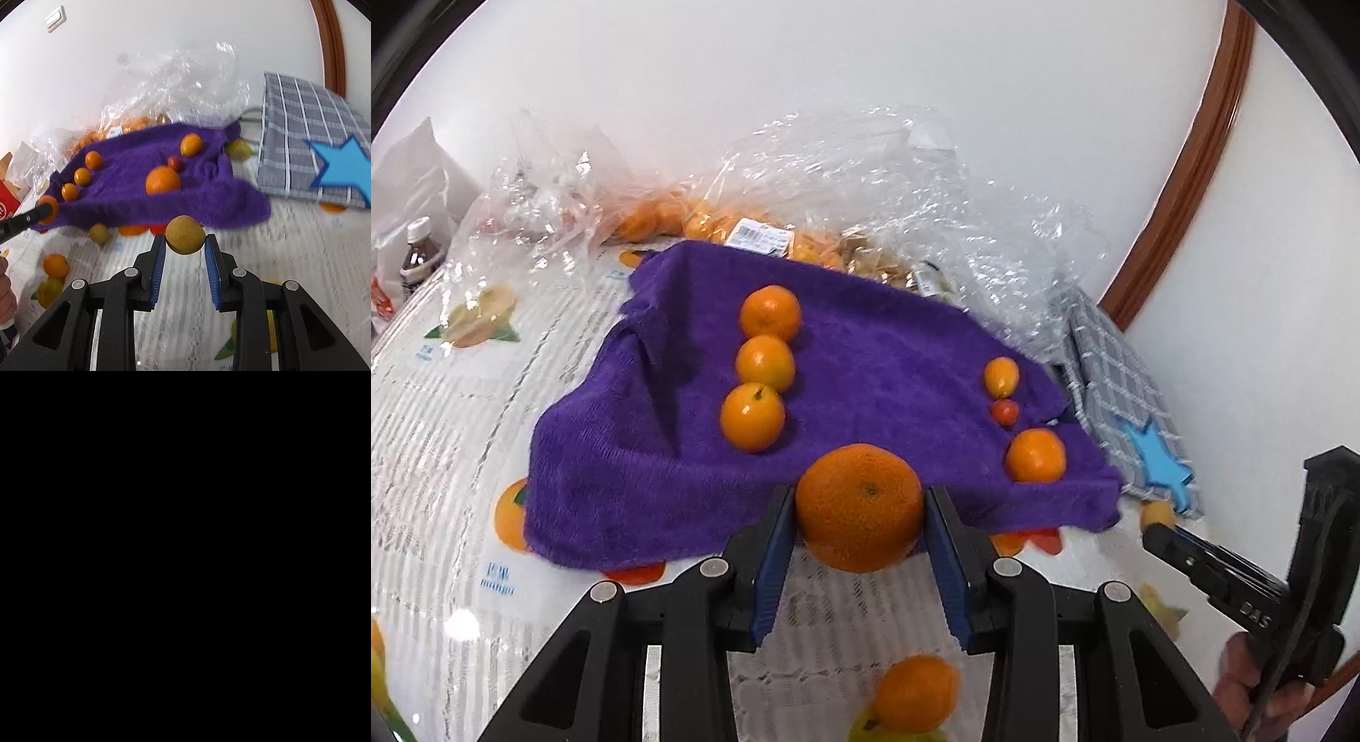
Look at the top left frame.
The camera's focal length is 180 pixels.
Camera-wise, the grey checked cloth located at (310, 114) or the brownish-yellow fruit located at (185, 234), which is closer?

the brownish-yellow fruit

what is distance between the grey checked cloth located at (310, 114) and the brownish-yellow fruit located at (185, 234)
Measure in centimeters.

30.7 cm

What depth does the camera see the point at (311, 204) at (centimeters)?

15.9 cm

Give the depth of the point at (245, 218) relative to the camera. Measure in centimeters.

16.5 cm

